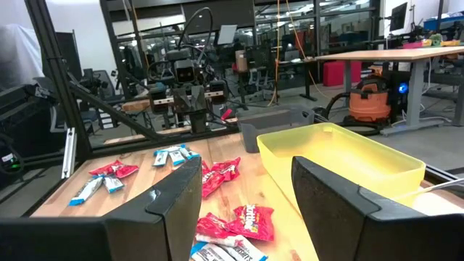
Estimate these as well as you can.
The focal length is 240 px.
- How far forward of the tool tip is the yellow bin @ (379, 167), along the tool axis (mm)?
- 278 millimeters
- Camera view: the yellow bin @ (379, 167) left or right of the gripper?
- right
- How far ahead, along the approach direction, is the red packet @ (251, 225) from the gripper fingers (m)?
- 0.170 meters
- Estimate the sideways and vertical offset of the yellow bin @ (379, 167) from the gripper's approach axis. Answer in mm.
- right by 259 millimeters and down by 159 millimeters
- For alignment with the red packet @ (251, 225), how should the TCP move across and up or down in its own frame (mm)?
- right by 19 millimeters and down by 189 millimeters
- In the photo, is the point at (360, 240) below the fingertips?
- yes
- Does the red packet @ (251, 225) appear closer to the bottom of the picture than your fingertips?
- yes
